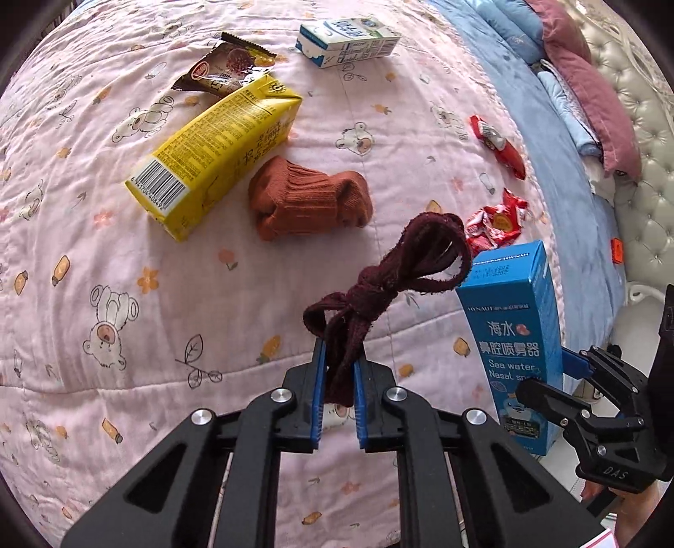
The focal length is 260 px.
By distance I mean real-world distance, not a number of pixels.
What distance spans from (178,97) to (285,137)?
0.113m

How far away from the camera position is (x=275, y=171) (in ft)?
0.457

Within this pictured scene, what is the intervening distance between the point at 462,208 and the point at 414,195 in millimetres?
60

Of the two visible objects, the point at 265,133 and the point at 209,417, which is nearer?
the point at 209,417

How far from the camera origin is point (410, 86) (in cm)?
23.4

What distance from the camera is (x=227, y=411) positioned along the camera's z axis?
151 mm

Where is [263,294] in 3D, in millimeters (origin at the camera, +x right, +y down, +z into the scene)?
(-49, 8, 167)

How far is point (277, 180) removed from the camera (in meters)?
0.137

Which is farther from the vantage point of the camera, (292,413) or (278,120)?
(278,120)

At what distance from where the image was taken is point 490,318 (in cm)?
11.8

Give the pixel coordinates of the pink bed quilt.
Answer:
(105, 295)

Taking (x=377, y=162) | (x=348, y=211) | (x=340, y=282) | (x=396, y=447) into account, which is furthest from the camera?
(x=377, y=162)

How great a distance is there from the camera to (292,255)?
0.579 ft

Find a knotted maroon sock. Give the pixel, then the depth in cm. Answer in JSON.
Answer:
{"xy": [379, 278], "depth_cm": 9.8}

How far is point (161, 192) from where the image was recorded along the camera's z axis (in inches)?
4.17

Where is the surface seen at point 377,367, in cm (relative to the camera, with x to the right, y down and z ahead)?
(1.5, 3.2, 9.4)

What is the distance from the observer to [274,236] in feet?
0.512

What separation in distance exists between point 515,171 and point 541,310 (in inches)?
10.98

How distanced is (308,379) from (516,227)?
0.209 metres
